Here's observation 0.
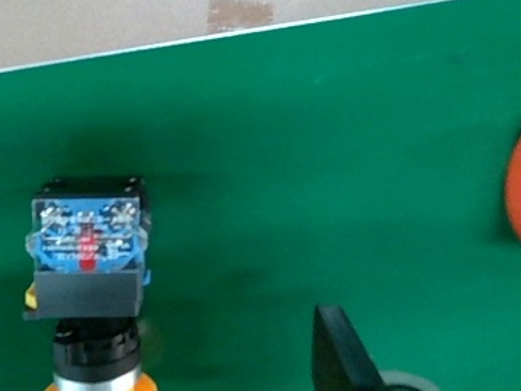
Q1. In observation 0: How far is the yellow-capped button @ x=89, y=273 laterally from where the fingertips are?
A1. 16mm to the left

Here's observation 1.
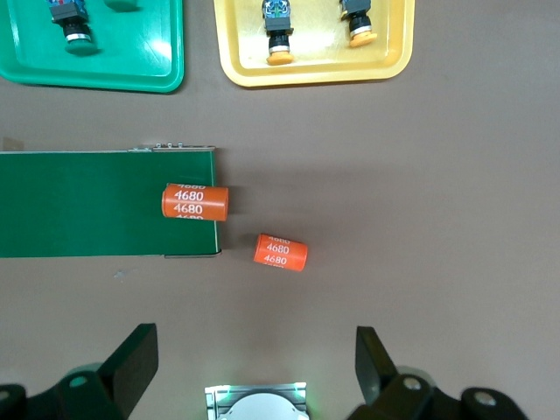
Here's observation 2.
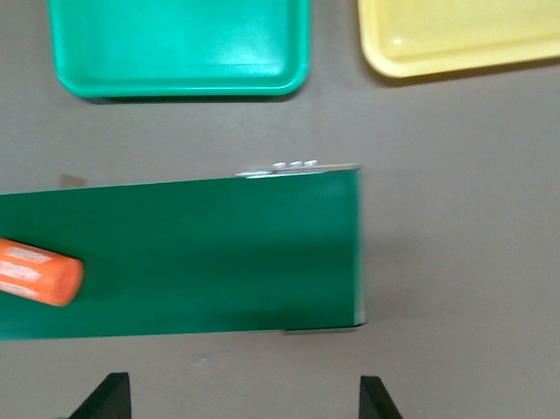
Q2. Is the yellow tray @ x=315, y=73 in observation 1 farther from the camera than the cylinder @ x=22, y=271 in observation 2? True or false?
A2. true

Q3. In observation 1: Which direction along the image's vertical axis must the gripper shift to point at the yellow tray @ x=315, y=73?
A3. up

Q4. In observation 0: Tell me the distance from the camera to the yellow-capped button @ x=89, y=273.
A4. 147mm

